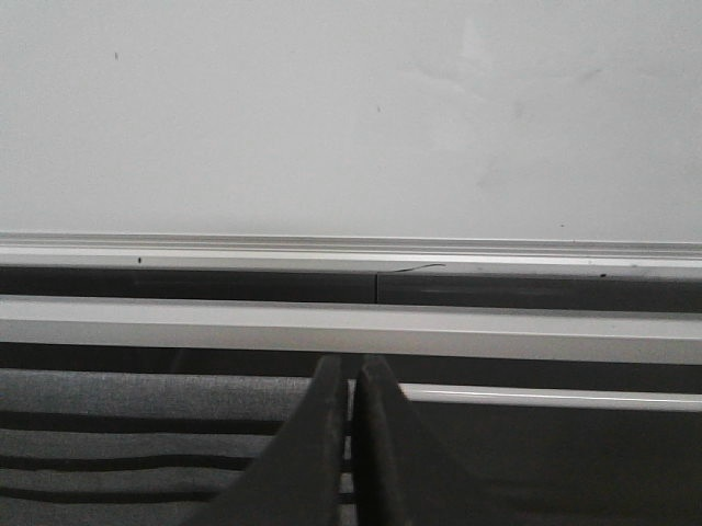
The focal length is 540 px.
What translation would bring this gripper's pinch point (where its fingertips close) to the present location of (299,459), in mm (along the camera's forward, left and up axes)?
(-42, 7, 3)

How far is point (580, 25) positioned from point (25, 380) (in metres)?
0.36

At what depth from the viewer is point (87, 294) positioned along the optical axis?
303mm

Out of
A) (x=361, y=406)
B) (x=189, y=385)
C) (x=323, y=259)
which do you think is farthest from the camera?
(x=189, y=385)

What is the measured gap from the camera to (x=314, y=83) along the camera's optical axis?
0.22m

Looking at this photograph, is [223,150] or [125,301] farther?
[125,301]

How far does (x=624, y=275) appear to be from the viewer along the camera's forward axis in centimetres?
25.8

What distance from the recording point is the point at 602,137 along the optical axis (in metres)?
0.22

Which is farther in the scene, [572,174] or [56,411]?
[56,411]

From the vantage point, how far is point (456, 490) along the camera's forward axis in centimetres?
6.8

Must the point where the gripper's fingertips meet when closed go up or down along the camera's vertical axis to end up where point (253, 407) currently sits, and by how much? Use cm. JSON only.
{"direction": "down", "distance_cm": 6.9}

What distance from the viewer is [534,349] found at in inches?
11.36

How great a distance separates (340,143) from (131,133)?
0.302 feet

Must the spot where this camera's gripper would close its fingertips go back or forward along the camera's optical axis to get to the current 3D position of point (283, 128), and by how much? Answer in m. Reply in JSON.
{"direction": "forward", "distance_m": 0.113}

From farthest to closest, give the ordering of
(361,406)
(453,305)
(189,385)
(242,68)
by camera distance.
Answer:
(189,385), (453,305), (242,68), (361,406)

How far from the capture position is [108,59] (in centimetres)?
22.0

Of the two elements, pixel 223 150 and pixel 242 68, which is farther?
pixel 223 150

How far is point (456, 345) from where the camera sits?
29.1 centimetres

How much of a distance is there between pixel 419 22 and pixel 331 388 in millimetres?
154

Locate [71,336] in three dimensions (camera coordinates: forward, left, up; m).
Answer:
(0.304, 0.156, -0.053)

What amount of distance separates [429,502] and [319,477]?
0.01m

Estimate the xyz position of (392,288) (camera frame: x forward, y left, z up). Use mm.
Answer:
(282, -21, -25)

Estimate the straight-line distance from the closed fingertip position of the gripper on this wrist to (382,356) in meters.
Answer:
0.20

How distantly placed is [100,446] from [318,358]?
6.54 inches

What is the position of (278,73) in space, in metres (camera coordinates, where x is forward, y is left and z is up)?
(0.218, 0.030, 0.067)

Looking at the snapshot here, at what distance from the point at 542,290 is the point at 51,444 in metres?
0.33

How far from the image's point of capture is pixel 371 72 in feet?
0.70
